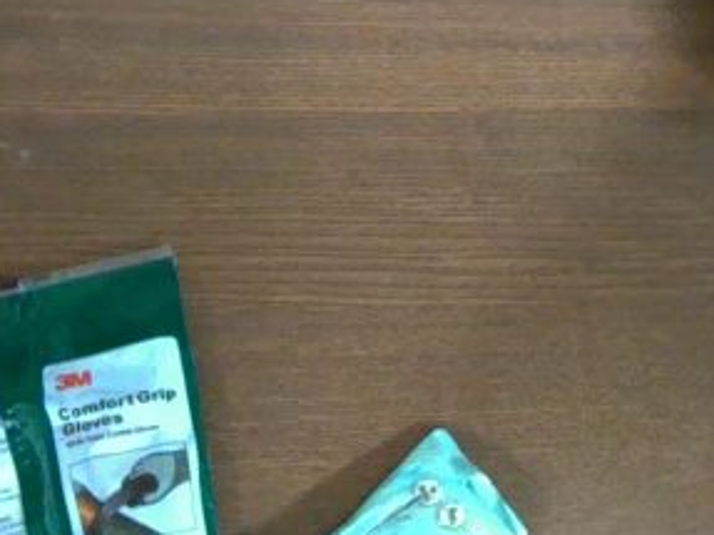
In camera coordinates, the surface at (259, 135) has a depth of 415 millimeters.
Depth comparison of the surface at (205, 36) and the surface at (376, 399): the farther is the surface at (205, 36).
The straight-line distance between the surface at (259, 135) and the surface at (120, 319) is 117 millimeters.
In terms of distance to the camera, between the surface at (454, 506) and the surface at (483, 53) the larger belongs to the surface at (483, 53).
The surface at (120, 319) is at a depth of 370 millimeters.
